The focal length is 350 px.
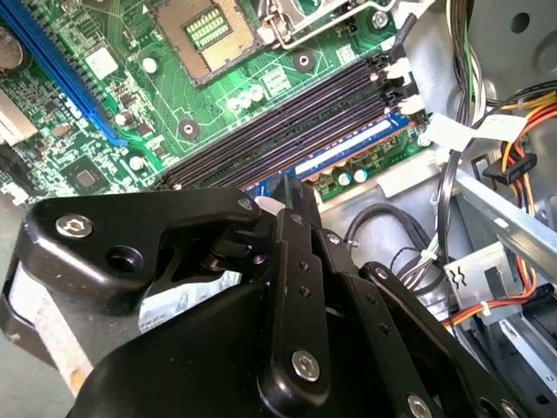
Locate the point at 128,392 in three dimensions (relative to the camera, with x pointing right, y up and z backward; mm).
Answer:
(-22, -27, -51)

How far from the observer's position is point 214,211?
10.0 cm

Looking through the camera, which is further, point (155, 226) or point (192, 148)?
point (192, 148)

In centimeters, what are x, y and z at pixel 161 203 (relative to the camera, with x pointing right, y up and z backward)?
(-3.0, 0.1, -9.0)

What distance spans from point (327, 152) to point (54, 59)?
0.148 metres

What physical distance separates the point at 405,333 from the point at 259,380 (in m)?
0.056

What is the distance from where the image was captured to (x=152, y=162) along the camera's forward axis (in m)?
0.208

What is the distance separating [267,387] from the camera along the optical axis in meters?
0.060

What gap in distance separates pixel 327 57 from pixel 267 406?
0.174 meters

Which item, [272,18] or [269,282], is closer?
[269,282]

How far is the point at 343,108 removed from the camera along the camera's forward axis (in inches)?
7.72

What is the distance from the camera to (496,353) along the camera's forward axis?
225 mm

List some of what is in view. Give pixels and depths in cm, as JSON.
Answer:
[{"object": "open CPU socket", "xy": [205, 33], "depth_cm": 17.8}]

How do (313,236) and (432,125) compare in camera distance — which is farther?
(432,125)

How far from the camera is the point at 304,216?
0.438ft

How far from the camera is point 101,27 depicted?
176mm

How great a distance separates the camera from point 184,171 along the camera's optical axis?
0.205m
